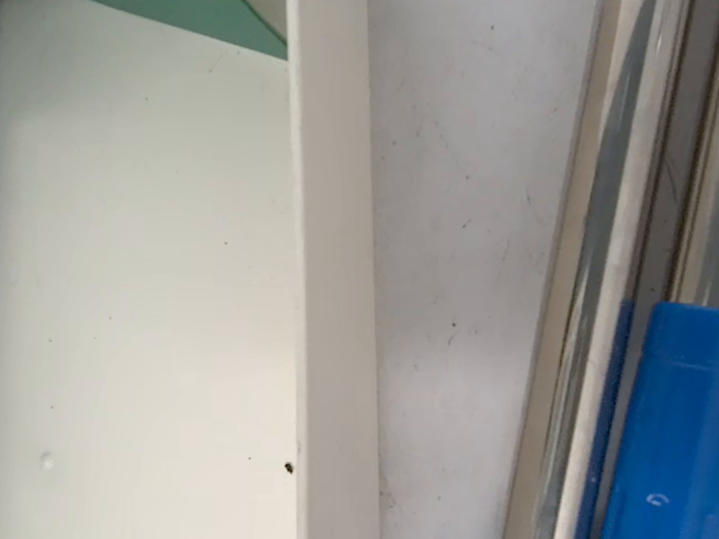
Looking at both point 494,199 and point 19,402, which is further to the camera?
point 19,402

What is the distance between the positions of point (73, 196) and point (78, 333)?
4.1cm

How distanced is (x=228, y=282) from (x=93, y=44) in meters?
0.085

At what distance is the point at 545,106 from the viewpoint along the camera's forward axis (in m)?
0.209

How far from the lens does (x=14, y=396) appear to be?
9.63 inches

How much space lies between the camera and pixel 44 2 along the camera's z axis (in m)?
0.257

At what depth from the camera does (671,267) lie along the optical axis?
0.177 m

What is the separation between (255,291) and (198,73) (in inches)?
2.53

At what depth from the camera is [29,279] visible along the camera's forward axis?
0.815 ft

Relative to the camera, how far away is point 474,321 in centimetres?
20.5

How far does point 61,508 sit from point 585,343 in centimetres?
17.2

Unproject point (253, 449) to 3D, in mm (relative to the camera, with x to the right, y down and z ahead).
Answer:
(-32, 51, 216)

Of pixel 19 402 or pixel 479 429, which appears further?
pixel 19 402

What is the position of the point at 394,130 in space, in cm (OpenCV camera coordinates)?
(0.9, -3.4, 21.9)

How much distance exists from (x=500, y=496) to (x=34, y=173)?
178 mm

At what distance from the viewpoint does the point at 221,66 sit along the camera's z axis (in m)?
0.235

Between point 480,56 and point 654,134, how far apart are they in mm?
56

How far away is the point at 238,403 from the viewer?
22.0 centimetres

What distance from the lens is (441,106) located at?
0.216 metres

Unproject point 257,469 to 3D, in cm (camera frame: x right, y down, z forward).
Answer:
(-3.1, 5.7, 21.5)
